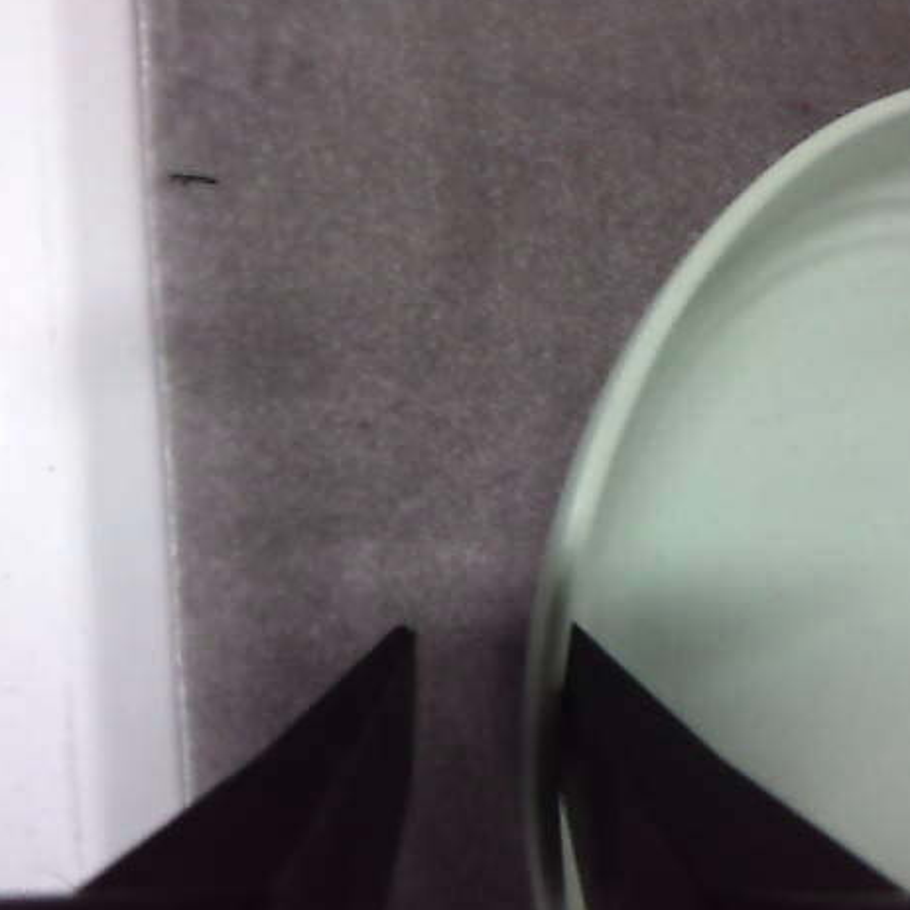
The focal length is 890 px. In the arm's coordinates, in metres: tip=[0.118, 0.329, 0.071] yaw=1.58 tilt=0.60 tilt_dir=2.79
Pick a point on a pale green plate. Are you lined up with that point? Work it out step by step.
Pale green plate: at (828, 522)
Where the gripper would land if lowered straight down: (421, 642)
Error right in the image ≈ 0.063 m
Error up in the image ≈ 0.021 m
Image right, in the arm's axes = (cos(yaw), sin(yaw)) = (cos(1.58), sin(1.58)) = (-0.009, 1.000)
Image up, in the arm's axes = (-sin(yaw), cos(yaw)) = (-1.000, -0.009)
Move = error right · image right + error up · image up = 0.063 · (-0.009, 1.000) + 0.021 · (-1.000, -0.009) = (-0.022, 0.063) m
Target = tip + move = (0.118, 0.329) + (-0.022, 0.063) = (0.096, 0.392) m
Length of the move = √((-0.022)² + 0.063²) = 0.067 m
Lined up (within 0.02 m)? 0.067 ≥ 0.02, so no
